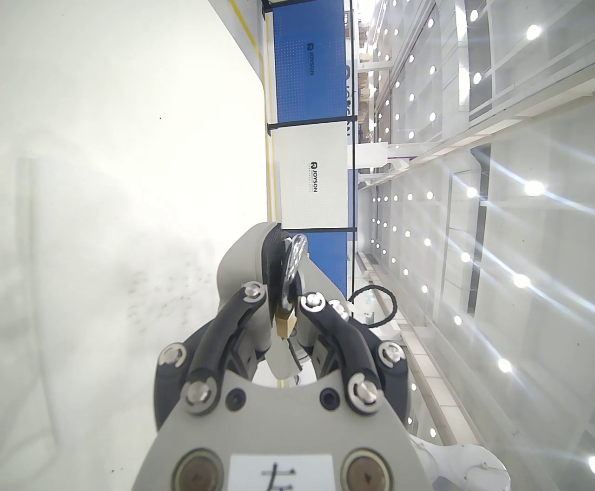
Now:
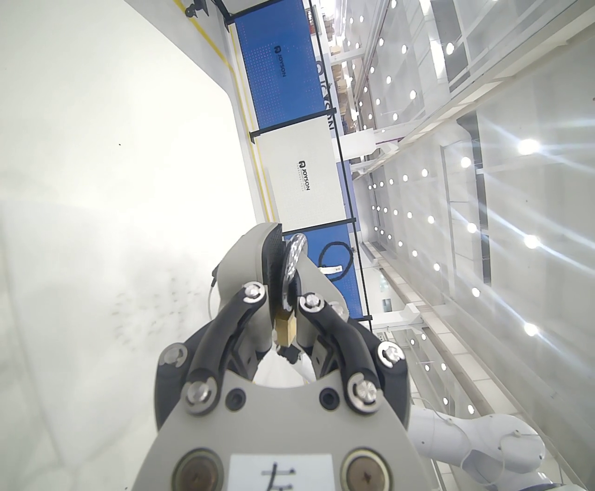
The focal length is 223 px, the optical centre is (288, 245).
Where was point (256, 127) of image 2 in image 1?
[275, 120]
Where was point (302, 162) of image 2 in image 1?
[314, 164]
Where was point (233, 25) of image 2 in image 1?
[270, 14]
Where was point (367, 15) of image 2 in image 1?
[403, 29]
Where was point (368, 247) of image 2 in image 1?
[362, 258]
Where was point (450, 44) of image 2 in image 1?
[478, 74]
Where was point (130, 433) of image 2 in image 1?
[126, 415]
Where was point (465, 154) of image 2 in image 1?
[472, 184]
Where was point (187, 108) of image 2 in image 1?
[225, 92]
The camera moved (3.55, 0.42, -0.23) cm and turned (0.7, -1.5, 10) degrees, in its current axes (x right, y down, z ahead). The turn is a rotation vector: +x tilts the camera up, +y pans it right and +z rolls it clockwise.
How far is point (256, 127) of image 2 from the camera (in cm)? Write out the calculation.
Match in image 1: (275, 120)
Lens distortion: small
Without the rotation = (275, 120) rotated by (-0.7, 1.5, -10) degrees = (260, 127)
Shift in x = 260 - 256 = 4 px, too small to triangulate
Depth ≈ 282.9 cm
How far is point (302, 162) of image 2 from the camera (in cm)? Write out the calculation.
Match in image 1: (314, 164)
Lens distortion: small
Without the rotation = (314, 164) rotated by (-0.7, 1.5, -10) degrees = (306, 163)
Shift in x = 306 - 302 = 4 px, too small to triangulate
Depth ≈ 284.5 cm
